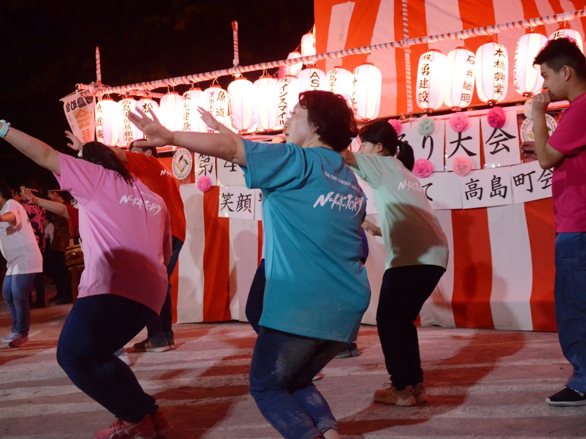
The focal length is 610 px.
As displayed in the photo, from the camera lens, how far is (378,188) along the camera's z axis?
12.9 feet

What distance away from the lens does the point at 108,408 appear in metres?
3.41

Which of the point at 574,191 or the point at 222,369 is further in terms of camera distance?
the point at 222,369

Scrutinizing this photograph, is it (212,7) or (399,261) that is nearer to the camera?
(399,261)

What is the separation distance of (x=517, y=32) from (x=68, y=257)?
24.6 feet

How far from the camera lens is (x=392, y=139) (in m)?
4.18

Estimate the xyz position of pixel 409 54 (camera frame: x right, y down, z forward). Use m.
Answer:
(1.58, -2.23, 8.25)

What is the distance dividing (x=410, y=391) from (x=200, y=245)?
4.83 meters

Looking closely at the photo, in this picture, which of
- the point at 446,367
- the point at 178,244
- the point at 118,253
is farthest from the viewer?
the point at 178,244

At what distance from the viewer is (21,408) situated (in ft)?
14.4

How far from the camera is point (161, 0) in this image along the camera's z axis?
703 inches

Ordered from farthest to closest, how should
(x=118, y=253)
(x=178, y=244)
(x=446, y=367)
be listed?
(x=178, y=244)
(x=446, y=367)
(x=118, y=253)

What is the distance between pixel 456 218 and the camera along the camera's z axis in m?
6.93

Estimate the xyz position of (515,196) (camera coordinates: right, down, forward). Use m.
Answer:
(2.39, -0.25, 6.54)

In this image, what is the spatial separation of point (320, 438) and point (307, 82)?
5881 millimetres

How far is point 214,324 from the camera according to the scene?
26.5ft

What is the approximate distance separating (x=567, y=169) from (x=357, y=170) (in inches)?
49.4

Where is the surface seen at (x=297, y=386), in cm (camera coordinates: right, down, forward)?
(2, 73, 269)

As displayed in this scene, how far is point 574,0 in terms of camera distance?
957cm

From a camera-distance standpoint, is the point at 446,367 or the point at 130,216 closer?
the point at 130,216

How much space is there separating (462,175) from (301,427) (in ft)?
15.9

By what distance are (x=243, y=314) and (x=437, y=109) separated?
139 inches

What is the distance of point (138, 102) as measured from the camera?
361 inches
